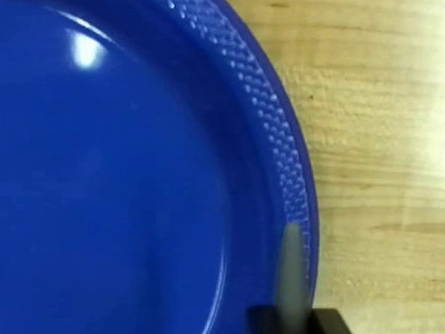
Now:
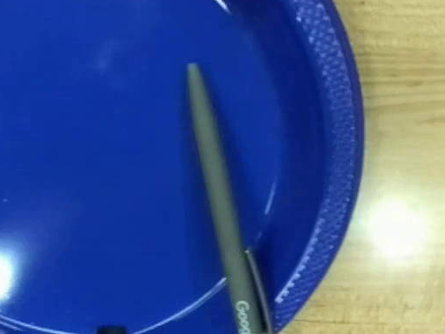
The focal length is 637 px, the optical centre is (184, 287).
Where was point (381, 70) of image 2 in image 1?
[330, 169]
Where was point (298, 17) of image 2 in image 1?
[244, 98]
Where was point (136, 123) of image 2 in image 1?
[57, 209]
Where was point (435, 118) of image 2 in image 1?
[387, 225]
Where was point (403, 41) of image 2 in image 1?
[353, 140]
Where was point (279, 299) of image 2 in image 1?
out of view
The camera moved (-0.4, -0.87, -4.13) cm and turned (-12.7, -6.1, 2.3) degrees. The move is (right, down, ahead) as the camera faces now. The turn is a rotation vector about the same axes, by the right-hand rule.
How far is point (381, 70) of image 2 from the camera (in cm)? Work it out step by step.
Match in image 1: (330, 169)
Lens distortion: small
Without the rotation = (330, 169) rotated by (12.7, 6.1, -2.3) degrees = (409, -1)
Parallax in y = -1 - 70 = -71 px
Pixels from centre = -1 - 287 = -288 px
Depth = (focal length * move down - pixels from centre * move ahead) / parallax = (637 * (-0.87) - (-288) * (-4.13)) / (-71) = (-554.19 - 1189.44) / (-71) = -1743.63 / (-71) = 24.6 cm
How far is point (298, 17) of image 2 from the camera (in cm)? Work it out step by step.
Match in image 1: (244, 98)
Lens distortion: small
Without the rotation = (244, 98) rotated by (12.7, 6.1, -2.3) degrees = (312, -78)
Parallax in y = -78 - 17 = -95 px
Pixels from centre = -78 - 287 = -365 px
Depth = (focal length * move down - pixels from centre * move ahead) / parallax = (637 * (-0.87) - (-365) * (-4.13)) / (-95) = (-554.19 - 1507.45) / (-95) = -2061.64 / (-95) = 21.7 cm
